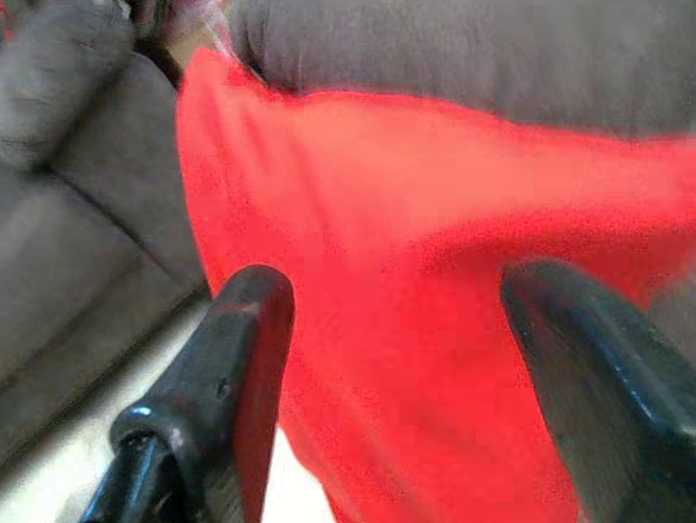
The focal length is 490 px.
(1) what depth is the spot at pixel x=231, y=476 at
[1] 3.8 in [2] 2.4 in
Solution: [2] 2.4 in
(2) From the spot at pixel x=32, y=6, how far is the spot at pixel x=573, y=271?
[1] 48.7 in [2] 32.3 in
Solution: [1] 48.7 in
(3) What depth would a depth sensor at the camera report for the spot at pixel x=553, y=49?
[1] 27.8 in [2] 14.6 in [3] 7.7 in
Solution: [3] 7.7 in
(4) farther from camera: the spot at pixel x=573, y=271 or the spot at pixel x=32, y=6?
[1] the spot at pixel x=32, y=6 [2] the spot at pixel x=573, y=271
Solution: [1] the spot at pixel x=32, y=6
(5) Taking depth into account, what's the distance between the spot at pixel x=22, y=506 and the spot at pixel x=516, y=121?
[1] 43.9 in [2] 9.7 in [3] 20.7 in [4] 93.4 in
Solution: [1] 43.9 in
(6) From the camera's point of view, is the spot at pixel x=246, y=61 more than 30 in away?
[1] Yes [2] No
Solution: [2] No
(7) Which is at a greater distance from the camera, the spot at pixel x=22, y=506 or the spot at pixel x=516, y=121?
[1] the spot at pixel x=22, y=506 [2] the spot at pixel x=516, y=121
Solution: [1] the spot at pixel x=22, y=506
